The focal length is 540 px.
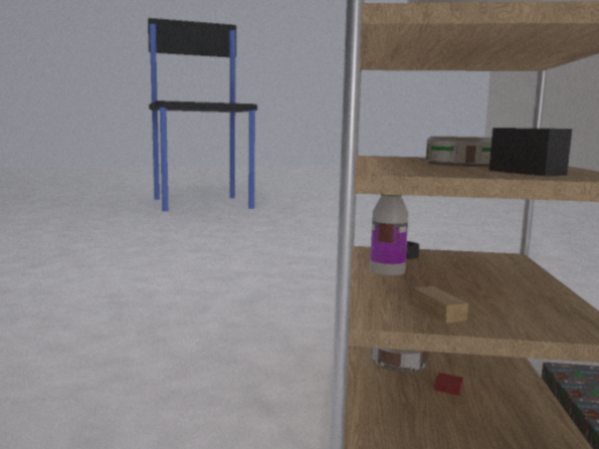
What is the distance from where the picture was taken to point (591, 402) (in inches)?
27.27

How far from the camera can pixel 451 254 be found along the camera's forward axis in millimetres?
866

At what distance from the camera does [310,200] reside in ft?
9.069

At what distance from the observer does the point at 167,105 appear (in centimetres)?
222.5

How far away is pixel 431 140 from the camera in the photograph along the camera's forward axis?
681 mm

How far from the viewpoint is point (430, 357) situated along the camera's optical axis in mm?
840

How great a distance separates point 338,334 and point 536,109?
532 millimetres

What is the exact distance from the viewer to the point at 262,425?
0.665m

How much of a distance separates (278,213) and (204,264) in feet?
3.005

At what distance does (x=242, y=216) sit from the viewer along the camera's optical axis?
222.1 cm

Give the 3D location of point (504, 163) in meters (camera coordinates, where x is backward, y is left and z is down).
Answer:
(-0.577, -0.215, -0.064)

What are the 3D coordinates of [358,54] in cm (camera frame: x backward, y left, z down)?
(-48.3, -5.2, -15.0)

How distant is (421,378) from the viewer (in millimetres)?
767

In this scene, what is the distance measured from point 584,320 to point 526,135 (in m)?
0.204

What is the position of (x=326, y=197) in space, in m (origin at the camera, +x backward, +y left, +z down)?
(-2.900, -0.141, -0.144)
